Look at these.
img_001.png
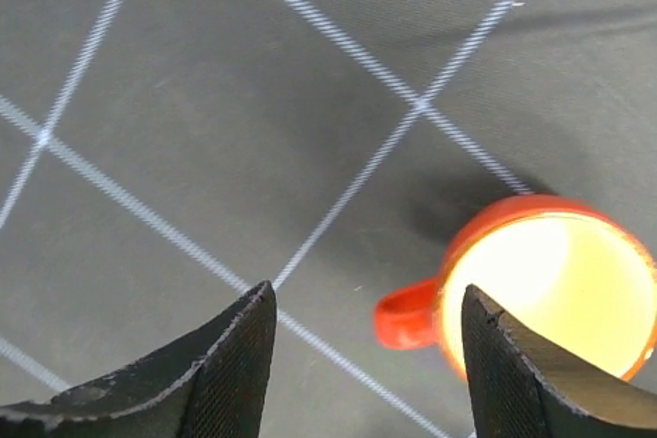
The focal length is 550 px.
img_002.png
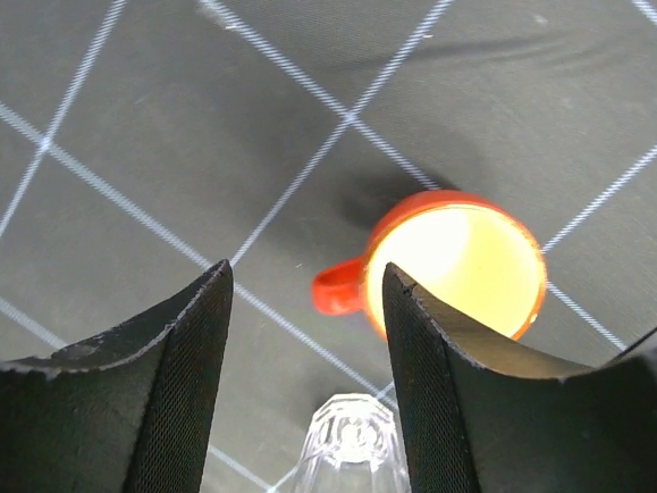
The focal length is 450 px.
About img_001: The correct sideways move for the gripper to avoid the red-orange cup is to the left.
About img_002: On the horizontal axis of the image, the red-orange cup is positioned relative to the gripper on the right.
